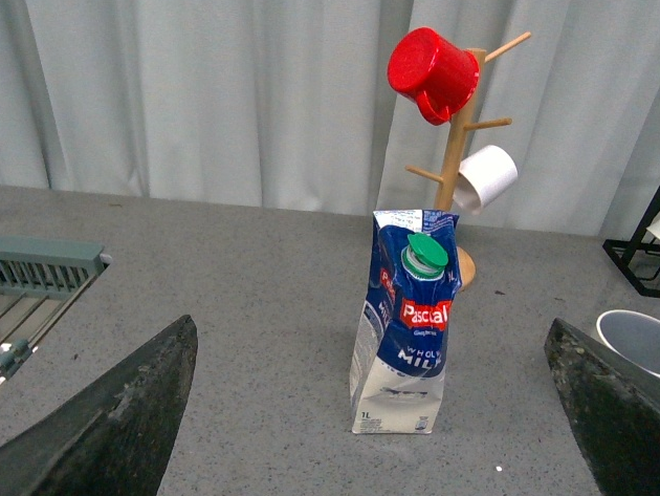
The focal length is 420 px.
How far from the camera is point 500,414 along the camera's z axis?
1.329 ft

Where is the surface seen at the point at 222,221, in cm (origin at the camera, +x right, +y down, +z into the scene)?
(-17.5, -4.2, 68.2)

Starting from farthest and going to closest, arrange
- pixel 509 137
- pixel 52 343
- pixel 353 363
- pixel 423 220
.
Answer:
pixel 509 137 > pixel 52 343 > pixel 353 363 > pixel 423 220

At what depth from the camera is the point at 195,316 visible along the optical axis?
49.5cm

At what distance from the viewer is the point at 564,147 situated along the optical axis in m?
0.638

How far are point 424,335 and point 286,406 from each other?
179 millimetres

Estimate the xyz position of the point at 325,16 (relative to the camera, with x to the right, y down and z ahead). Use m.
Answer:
(-0.006, -0.313, 0.568)

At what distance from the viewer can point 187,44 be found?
60.1 cm

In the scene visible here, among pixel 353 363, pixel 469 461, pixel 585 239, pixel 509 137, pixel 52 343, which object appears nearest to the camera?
pixel 469 461

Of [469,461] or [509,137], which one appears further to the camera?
[509,137]

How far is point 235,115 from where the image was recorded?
2.132 feet

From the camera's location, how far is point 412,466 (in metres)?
0.355

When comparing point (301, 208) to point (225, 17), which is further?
point (301, 208)

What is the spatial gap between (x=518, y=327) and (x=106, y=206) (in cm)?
66.1

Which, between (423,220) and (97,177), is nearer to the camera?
(423,220)

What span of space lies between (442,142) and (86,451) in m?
0.640

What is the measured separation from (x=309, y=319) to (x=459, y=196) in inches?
10.34

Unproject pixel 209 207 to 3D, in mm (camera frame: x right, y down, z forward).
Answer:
(-208, -70, 721)

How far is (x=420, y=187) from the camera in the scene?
2.241ft

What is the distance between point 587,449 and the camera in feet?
0.278

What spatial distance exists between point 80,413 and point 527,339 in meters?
0.520

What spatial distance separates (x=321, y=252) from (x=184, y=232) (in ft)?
0.706

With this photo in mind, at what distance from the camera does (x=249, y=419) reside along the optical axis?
15.07 inches
